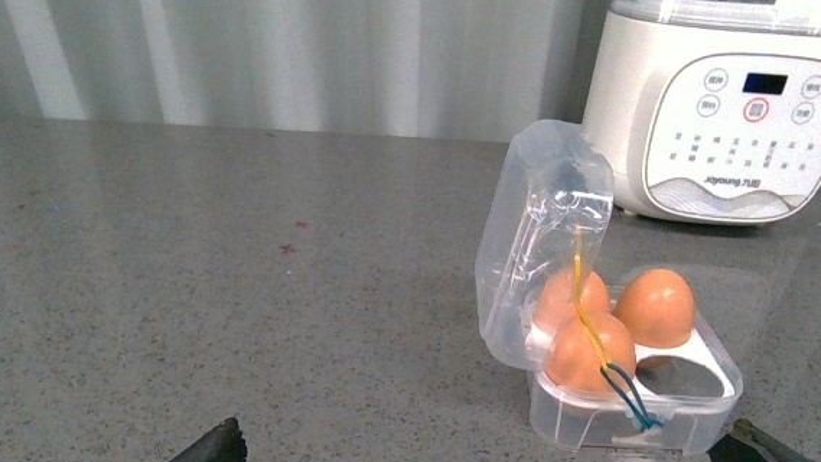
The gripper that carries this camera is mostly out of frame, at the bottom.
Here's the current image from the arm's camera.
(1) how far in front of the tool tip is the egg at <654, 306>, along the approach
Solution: 18.2 cm in the pointing direction.
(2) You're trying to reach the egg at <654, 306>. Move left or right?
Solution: Hmm, right.
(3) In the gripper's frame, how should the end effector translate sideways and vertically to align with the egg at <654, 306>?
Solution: It's 10.8 cm right and 7.3 cm down in the gripper's frame.
